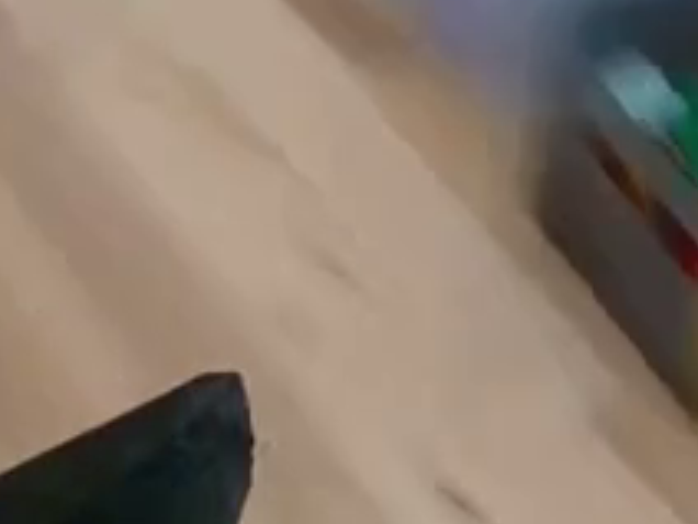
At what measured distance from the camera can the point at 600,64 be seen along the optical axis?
35.3cm

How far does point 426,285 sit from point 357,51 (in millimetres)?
103

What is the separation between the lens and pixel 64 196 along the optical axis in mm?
355

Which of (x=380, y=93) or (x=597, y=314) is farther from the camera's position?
(x=380, y=93)

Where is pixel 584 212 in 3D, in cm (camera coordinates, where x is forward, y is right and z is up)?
(34.3, 7.7, 1.6)

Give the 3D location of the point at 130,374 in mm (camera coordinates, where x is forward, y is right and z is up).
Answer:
(326, -61, -32)

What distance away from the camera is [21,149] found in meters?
0.363

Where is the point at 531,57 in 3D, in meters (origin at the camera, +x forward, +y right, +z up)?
(0.375, 0.065, 0.072)

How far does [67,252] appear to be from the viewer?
0.345 m

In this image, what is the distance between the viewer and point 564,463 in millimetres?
328

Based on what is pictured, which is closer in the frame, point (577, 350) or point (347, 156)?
point (577, 350)

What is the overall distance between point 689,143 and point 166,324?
0.184 meters

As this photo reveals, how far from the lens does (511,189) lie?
15.08 inches

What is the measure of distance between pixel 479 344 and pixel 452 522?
0.199ft

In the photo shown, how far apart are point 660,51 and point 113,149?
19.3cm

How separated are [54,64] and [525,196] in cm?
16.6

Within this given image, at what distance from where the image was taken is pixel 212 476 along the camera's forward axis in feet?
0.331

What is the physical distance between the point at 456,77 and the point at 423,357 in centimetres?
12.1

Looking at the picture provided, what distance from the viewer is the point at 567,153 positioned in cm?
33.8

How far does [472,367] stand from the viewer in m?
0.342
